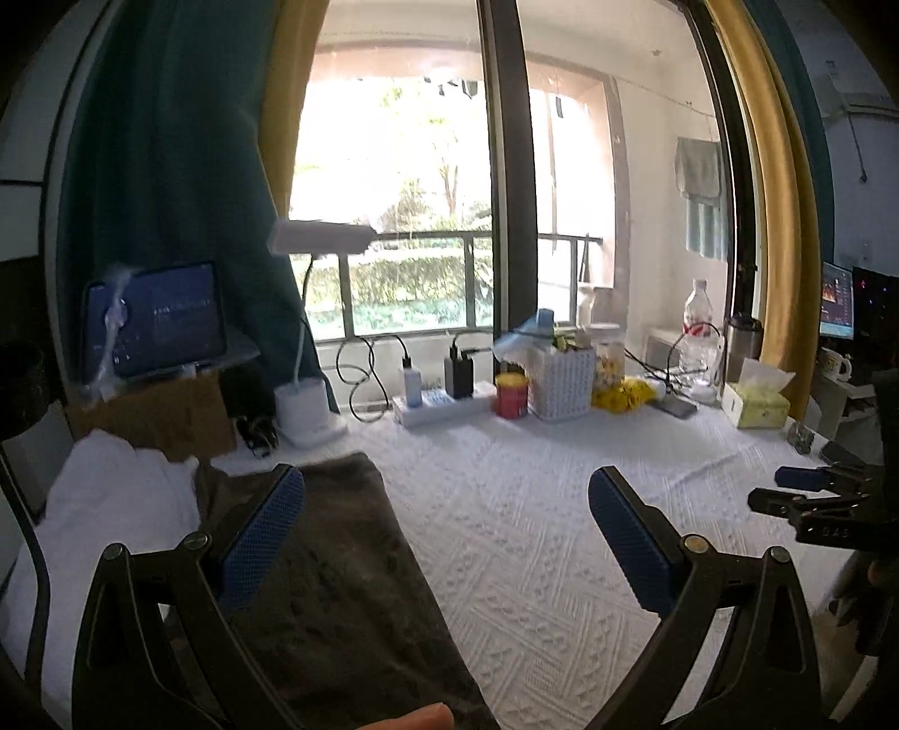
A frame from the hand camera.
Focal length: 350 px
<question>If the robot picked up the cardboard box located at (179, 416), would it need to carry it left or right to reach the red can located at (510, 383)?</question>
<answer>Right</answer>
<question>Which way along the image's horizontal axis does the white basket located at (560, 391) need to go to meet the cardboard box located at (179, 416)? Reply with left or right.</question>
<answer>Left</answer>
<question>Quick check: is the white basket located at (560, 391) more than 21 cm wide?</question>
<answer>Nope</answer>
